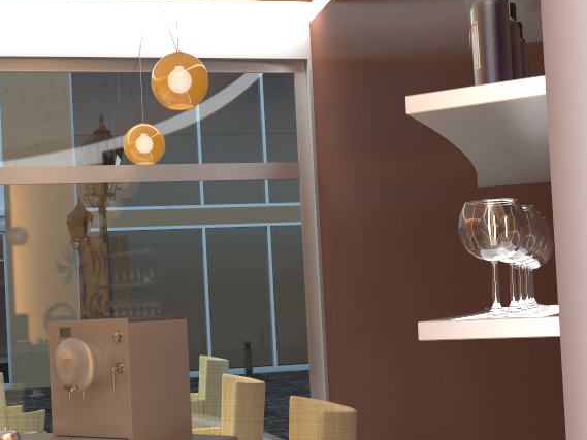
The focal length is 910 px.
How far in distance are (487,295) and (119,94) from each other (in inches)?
161

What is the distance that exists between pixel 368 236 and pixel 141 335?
4360 mm

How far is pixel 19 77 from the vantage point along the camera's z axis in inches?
285

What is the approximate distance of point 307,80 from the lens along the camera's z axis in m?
7.82

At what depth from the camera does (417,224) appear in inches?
219

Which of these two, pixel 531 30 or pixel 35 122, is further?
pixel 35 122

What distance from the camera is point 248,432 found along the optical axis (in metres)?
5.29

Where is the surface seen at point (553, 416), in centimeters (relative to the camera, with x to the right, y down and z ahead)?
(93, 71, 329)

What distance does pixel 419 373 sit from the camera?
5.60 metres

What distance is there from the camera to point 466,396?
4777 mm

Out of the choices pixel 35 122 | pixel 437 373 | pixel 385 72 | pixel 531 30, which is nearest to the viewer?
pixel 531 30

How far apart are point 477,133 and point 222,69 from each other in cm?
588

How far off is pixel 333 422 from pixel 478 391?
1.21 metres

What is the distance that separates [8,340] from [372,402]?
2864mm

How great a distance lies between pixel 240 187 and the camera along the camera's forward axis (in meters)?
7.63

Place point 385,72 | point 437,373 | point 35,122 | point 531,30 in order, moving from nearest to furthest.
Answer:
point 531,30 < point 437,373 < point 385,72 < point 35,122

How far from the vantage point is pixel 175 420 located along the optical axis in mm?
2351

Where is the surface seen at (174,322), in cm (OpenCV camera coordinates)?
(-31, 27, 239)

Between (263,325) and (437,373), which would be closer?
(437,373)

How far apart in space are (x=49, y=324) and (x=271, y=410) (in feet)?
17.5

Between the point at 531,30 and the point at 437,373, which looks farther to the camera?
the point at 437,373

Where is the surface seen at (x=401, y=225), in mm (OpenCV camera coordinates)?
(685, 36, 5855)

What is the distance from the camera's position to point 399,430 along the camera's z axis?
599cm
